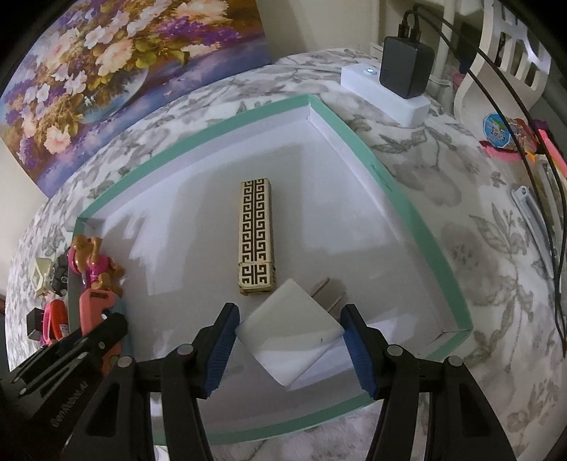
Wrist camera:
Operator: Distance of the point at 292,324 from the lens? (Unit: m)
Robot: I'd say 0.101 metres.
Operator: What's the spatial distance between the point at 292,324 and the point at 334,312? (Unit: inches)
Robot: It comes to 1.5 inches.
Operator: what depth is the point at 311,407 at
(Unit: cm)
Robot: Depth: 10.9 centimetres.
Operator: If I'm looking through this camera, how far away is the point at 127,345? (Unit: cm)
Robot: About 12.9 centimetres from the camera.
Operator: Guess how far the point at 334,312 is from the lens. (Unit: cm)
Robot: About 12.8 centimetres from the camera.
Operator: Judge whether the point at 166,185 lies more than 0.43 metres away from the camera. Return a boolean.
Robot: False
